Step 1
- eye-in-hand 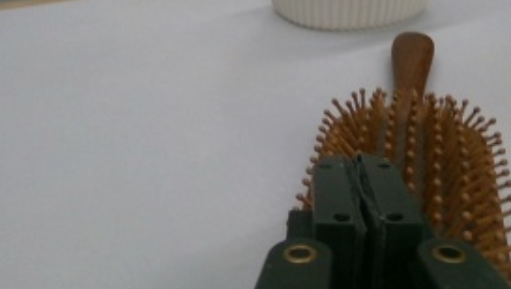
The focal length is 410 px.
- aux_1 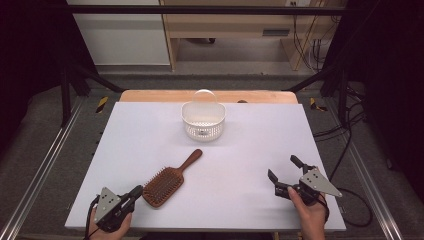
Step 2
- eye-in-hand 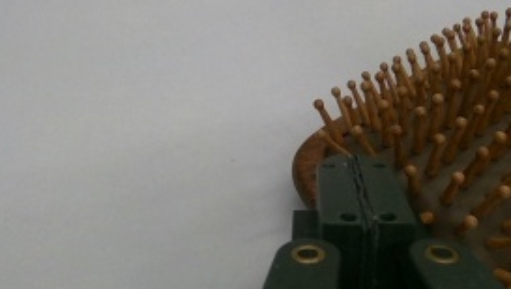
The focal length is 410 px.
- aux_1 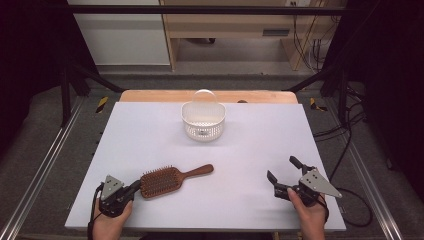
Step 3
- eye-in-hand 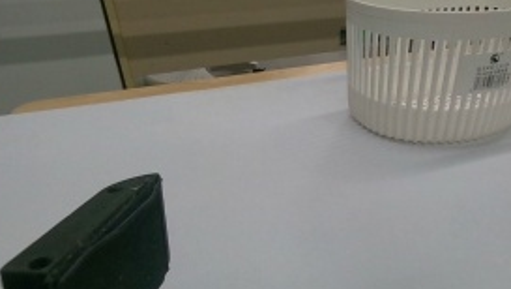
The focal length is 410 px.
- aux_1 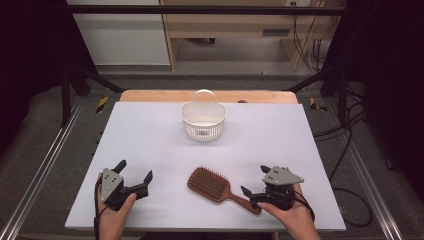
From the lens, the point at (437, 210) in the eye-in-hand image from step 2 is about 10 cm away.
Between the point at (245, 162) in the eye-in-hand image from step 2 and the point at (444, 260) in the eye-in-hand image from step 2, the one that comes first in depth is the point at (444, 260) in the eye-in-hand image from step 2.
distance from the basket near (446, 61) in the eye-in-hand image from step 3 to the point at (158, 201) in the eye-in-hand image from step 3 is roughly 24 cm
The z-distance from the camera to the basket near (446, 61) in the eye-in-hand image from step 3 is 27 cm.
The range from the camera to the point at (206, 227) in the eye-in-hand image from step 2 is 13 cm.
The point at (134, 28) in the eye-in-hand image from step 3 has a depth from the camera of 140 cm.
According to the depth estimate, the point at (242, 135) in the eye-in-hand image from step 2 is 16 cm from the camera.
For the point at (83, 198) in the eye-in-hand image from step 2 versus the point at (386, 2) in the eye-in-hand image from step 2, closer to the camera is the point at (83, 198) in the eye-in-hand image from step 2.
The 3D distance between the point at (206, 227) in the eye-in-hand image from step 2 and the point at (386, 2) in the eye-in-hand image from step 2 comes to 17 cm.
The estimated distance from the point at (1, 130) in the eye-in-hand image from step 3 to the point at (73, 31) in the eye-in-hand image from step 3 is 105 cm.
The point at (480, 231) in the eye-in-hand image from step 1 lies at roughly 10 cm from the camera.
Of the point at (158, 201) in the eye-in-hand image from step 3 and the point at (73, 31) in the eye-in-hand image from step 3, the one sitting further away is the point at (73, 31) in the eye-in-hand image from step 3.
